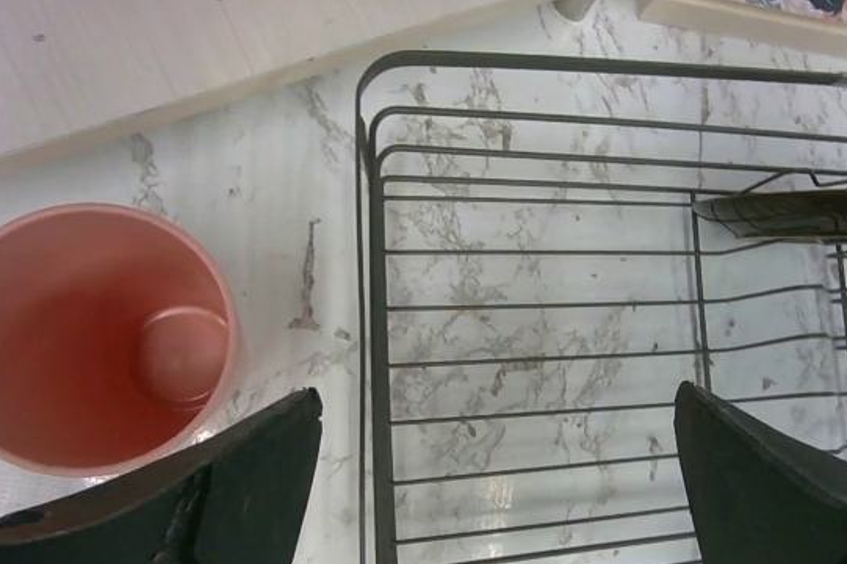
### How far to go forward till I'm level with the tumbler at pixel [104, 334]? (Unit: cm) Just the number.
9.4

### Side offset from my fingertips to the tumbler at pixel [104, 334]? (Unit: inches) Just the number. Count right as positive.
-7.1

